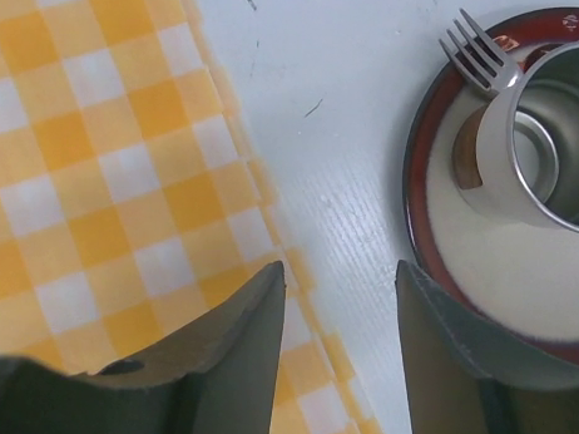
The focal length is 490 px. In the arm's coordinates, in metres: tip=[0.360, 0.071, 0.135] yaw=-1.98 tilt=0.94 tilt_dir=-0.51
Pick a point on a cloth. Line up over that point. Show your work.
Cloth: pixel (109, 208)
Going straight down, the gripper lands at: (308, 253)
Gap right in the picture ≈ -0.102 m
Gap up in the picture ≈ 0.023 m
Picture right, in the arm's axes = (cos(yaw), sin(yaw)) = (cos(-1.98), sin(-1.98)) = (-0.398, -0.917)
Picture up, in the arm's axes = (-sin(yaw), cos(yaw)) = (0.917, -0.398)
Move = gap right · picture right + gap up · picture up = -0.102 · (-0.398, -0.917) + 0.023 · (0.917, -0.398) = (0.062, 0.084) m
New position = tip + move = (0.360, 0.071) + (0.062, 0.084) = (0.422, 0.155) m
Distance to move = √(0.062² + 0.084²) = 0.104 m
Lined up before moving (within 0.02 m)? 0.104 ≥ 0.02, so no
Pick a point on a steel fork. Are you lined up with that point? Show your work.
Steel fork: pixel (490, 70)
Going straight down, the gripper lands at: (308, 253)
Gap right in the picture ≈ 0.100 m
Gap up in the picture ≈ 0.100 m
Picture right, in the arm's axes = (cos(yaw), sin(yaw)) = (cos(-1.98), sin(-1.98)) = (-0.398, -0.917)
Picture up, in the arm's axes = (-sin(yaw), cos(yaw)) = (0.917, -0.398)
Move = gap right · picture right + gap up · picture up = 0.100 · (-0.398, -0.917) + 0.100 · (0.917, -0.398) = (0.052, -0.132) m
New position = tip + move = (0.360, 0.071) + (0.052, -0.132) = (0.412, -0.061) m
Distance to move = √(0.052² + (-0.132)²) = 0.142 m
Lined up (within 0.02 m)? 0.142 ≥ 0.02, so no
